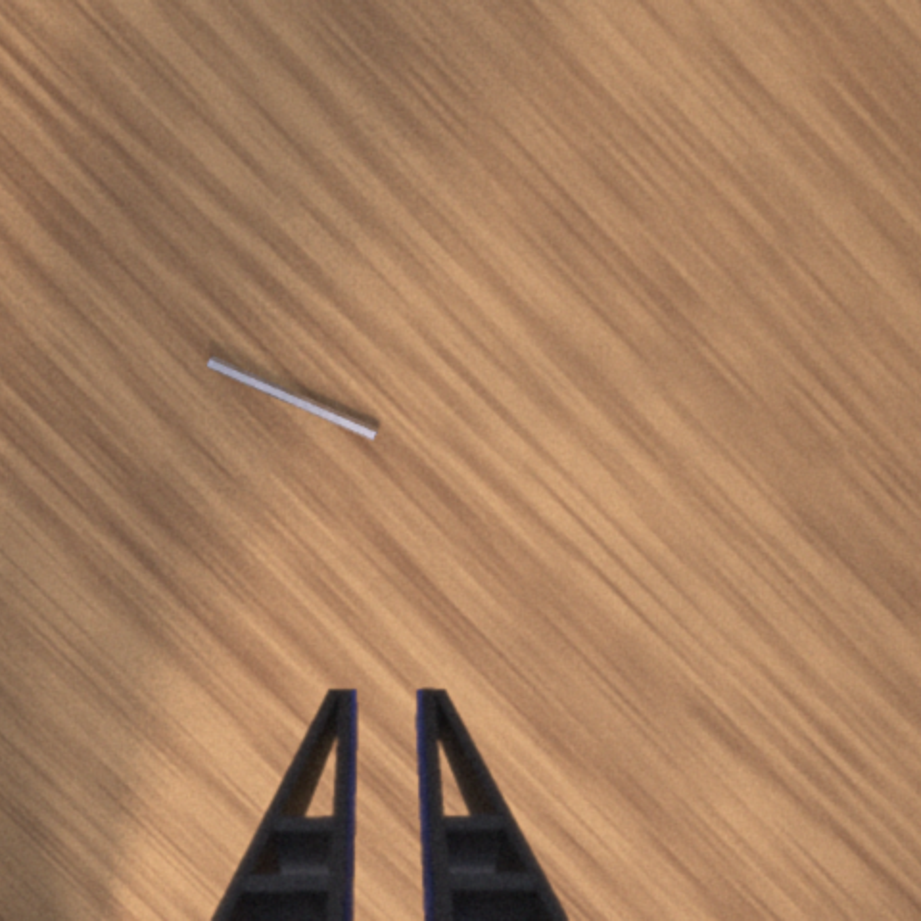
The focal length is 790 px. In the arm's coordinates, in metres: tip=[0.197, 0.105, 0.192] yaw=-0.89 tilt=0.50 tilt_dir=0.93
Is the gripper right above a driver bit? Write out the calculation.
Driver bit: at (292, 398)
Where the gripper would land: (445, 465)
Gap right in the picture ≈ -0.054 m
Gap up in the picture ≈ 0.023 m
Picture right, in the arm's axes = (cos(yaw), sin(yaw)) = (cos(-0.89), sin(-0.89)) = (0.629, -0.777)
Picture up, in the arm's axes = (-sin(yaw), cos(yaw)) = (0.777, 0.629)
Move = gap right · picture right + gap up · picture up = -0.054 · (0.629, -0.777) + 0.023 · (0.777, 0.629) = (-0.016, 0.056) m
Target = tip + move = (0.197, 0.105) + (-0.016, 0.056) = (0.181, 0.161) m
Distance to move = √((-0.016)² + 0.056²) = 0.058 m
Lined up (within 0.02 m)? 0.058 ≥ 0.02, so no
